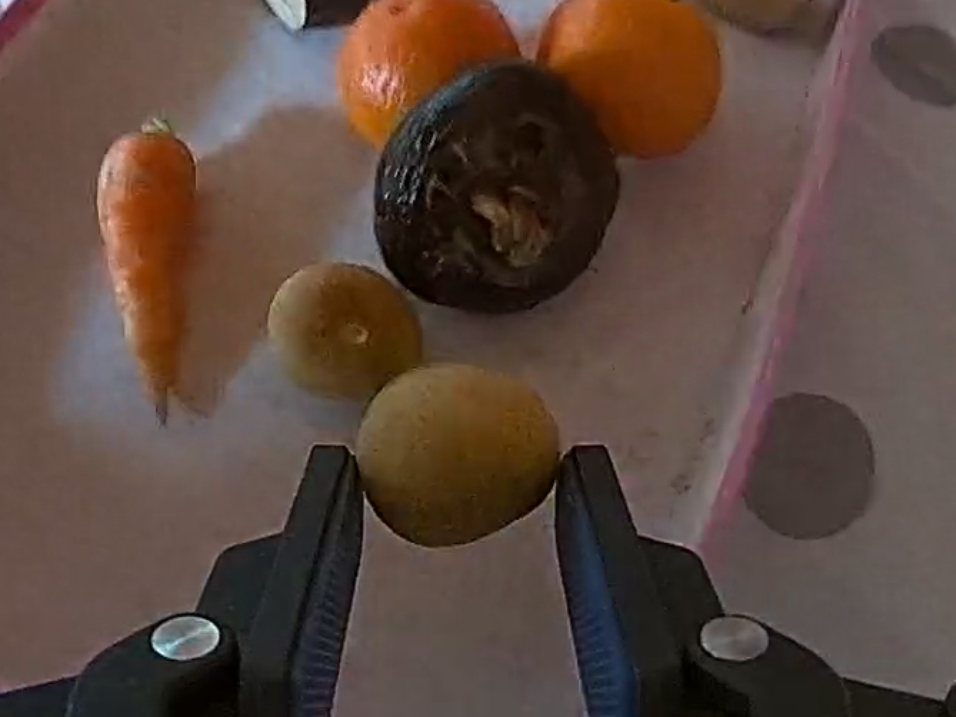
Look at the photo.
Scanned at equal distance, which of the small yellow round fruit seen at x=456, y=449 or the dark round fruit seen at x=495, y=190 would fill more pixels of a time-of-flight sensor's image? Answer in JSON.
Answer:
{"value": "the dark round fruit"}
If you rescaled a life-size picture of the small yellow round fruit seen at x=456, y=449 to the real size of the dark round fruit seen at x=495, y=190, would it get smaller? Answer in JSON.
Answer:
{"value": "no"}
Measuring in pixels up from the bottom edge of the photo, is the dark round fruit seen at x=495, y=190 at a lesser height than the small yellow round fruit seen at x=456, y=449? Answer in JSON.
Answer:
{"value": "no"}
